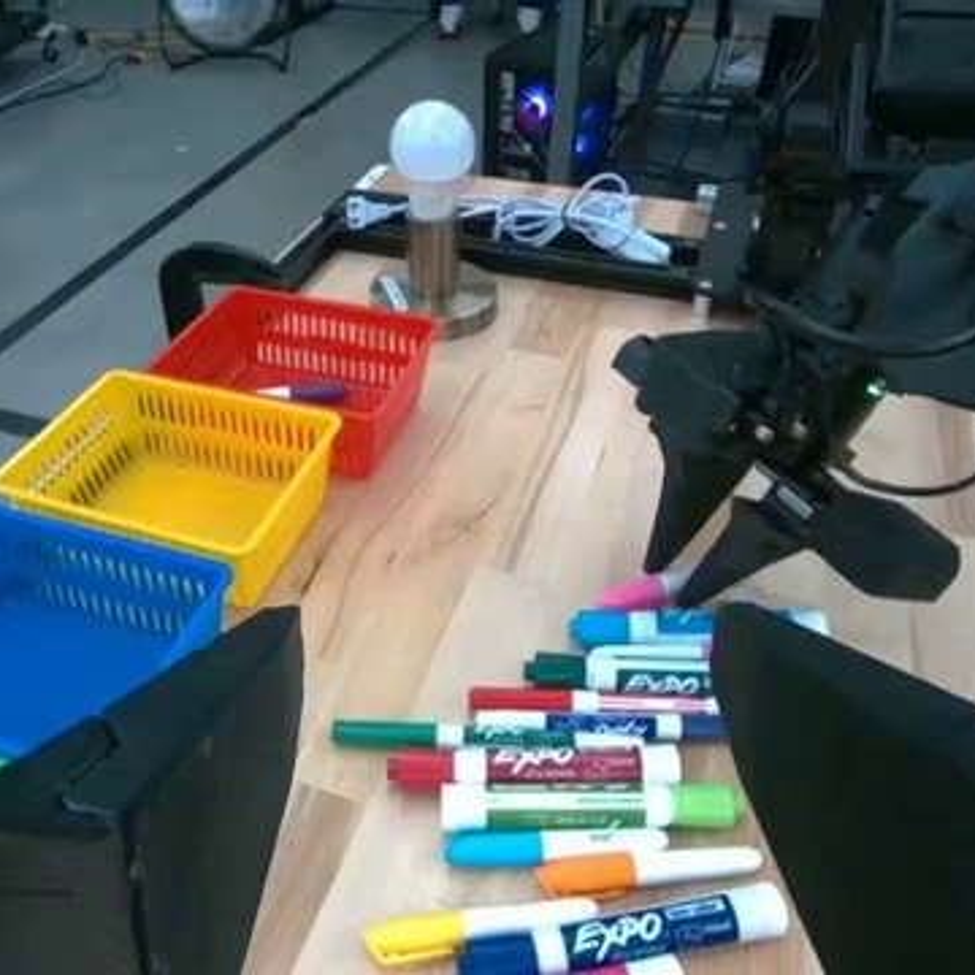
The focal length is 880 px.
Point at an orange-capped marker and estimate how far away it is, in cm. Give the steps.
Pixel: (602, 876)
Opposite edges: (540, 879), (759, 866)
Size in pixels = √((759 - 540)² + (879 - 866)²) = 219 px
Physical size ≈ 8.6 cm
Depth = focal length × physical size / size in pixels = 880 × 8.6 / 219 = 34.6 cm
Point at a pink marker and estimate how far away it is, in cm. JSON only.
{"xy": [643, 594], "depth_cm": 44.2}
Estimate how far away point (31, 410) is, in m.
2.050
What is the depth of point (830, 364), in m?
0.351
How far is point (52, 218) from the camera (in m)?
2.829
